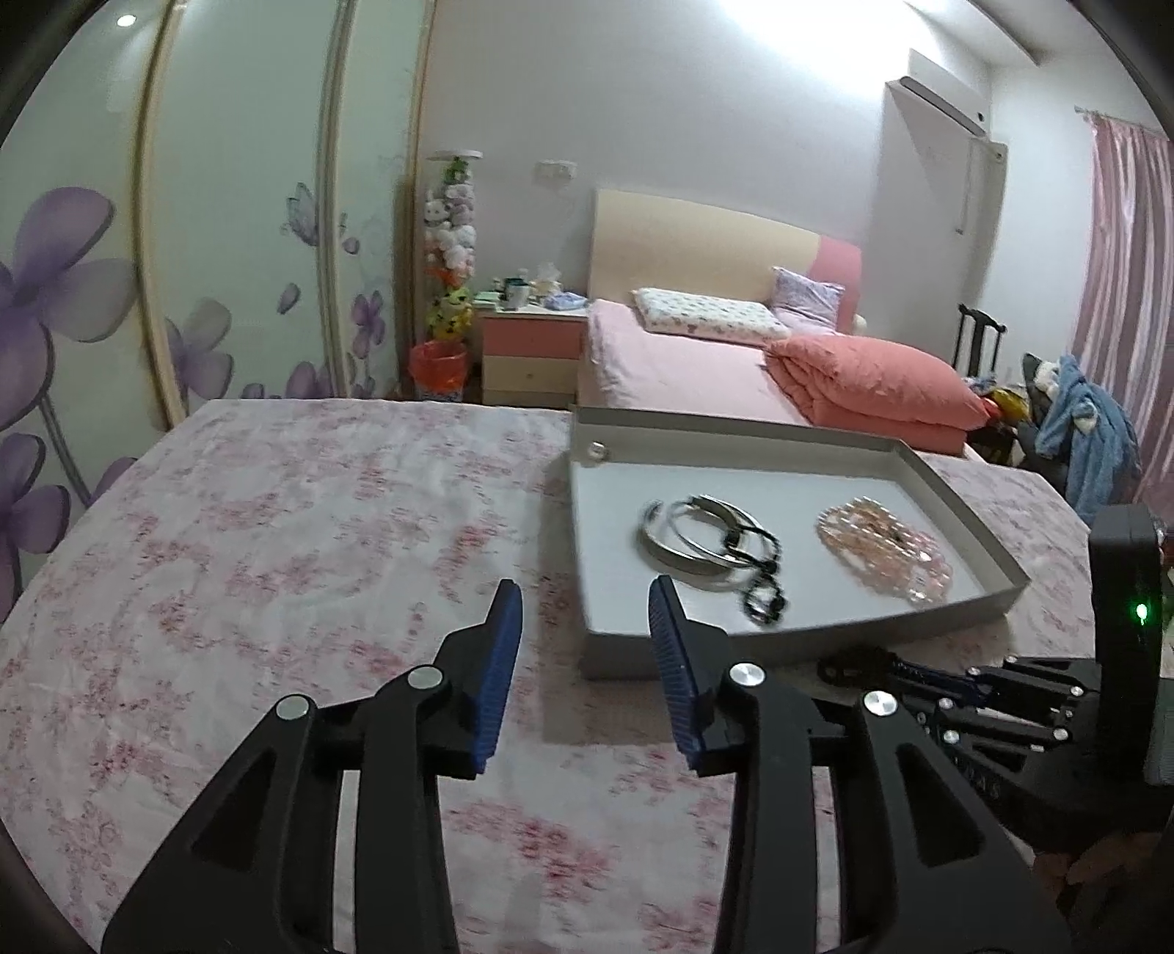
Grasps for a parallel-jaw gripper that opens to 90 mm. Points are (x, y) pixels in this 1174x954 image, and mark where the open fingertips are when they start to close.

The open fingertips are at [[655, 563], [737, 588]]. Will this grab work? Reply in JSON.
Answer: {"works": false, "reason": "slips"}

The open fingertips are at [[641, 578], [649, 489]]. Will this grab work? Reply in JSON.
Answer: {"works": false, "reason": "slips"}

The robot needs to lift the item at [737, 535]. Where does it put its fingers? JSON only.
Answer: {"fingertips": [[708, 601], [762, 522]]}

